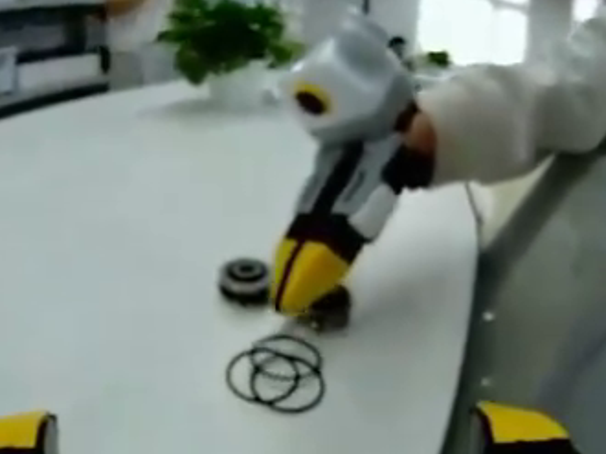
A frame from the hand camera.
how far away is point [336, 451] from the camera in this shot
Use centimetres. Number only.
18.0

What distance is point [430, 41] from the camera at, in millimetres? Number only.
4555

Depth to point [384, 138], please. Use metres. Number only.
0.249

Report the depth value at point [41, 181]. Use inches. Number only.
17.9

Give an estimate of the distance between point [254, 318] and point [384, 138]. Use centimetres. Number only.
15.2

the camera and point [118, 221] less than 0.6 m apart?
Yes

